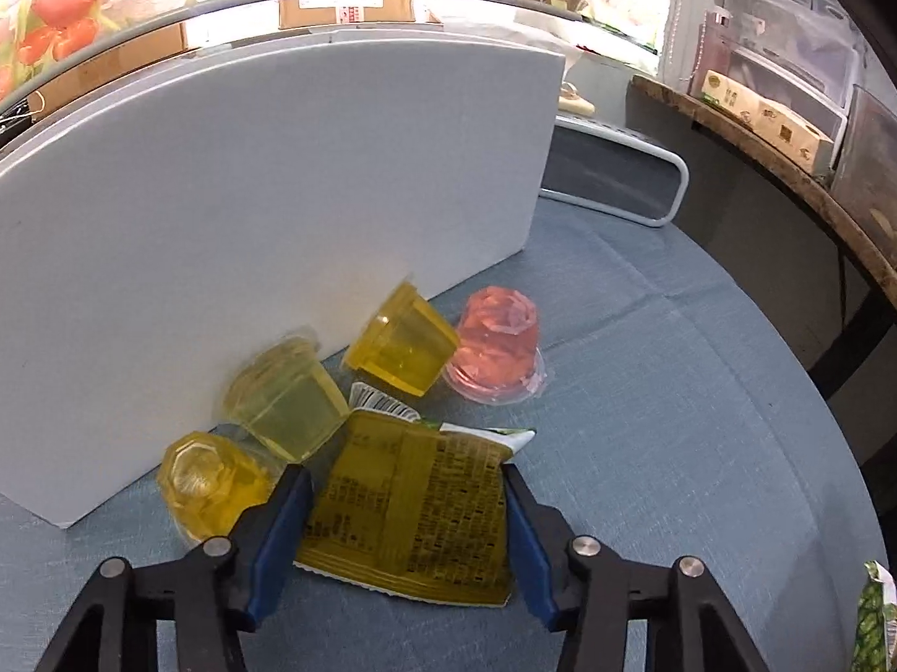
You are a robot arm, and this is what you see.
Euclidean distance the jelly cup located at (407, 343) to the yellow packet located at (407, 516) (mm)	60
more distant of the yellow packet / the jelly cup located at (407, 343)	jelly cup
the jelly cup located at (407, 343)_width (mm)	32
